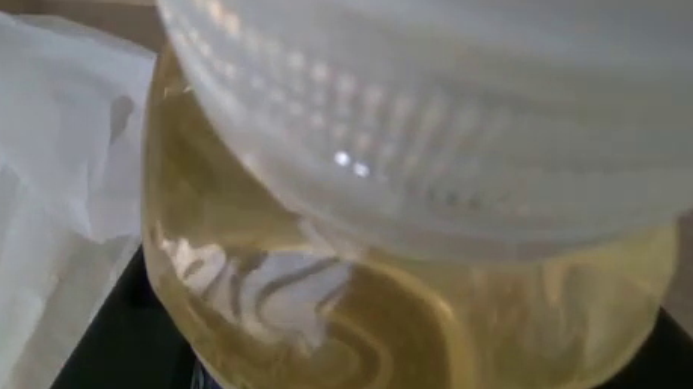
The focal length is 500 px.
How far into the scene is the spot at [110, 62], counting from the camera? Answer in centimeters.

28.4 centimeters

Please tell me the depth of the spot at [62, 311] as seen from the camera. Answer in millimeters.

367 millimeters

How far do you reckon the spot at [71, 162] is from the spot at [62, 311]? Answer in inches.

5.3 inches

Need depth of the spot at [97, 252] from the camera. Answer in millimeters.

372 millimeters

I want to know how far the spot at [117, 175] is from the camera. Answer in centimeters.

33.3 centimeters

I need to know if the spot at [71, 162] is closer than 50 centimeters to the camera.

Yes

